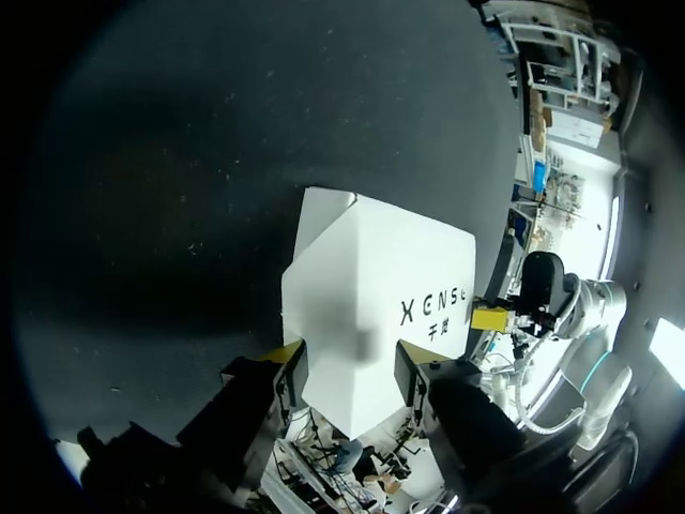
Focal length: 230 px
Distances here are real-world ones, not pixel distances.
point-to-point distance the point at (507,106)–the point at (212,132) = 638 mm.
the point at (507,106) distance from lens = 360 mm.
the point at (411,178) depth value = 187 mm.
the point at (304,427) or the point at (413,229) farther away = The point at (304,427).
